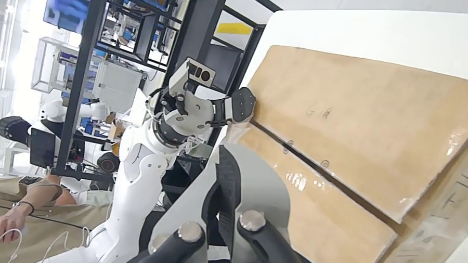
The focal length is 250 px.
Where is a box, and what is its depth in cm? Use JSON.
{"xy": [390, 161], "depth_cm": 21.5}
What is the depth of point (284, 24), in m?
0.64
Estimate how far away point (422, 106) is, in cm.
20.3
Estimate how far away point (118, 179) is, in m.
0.53
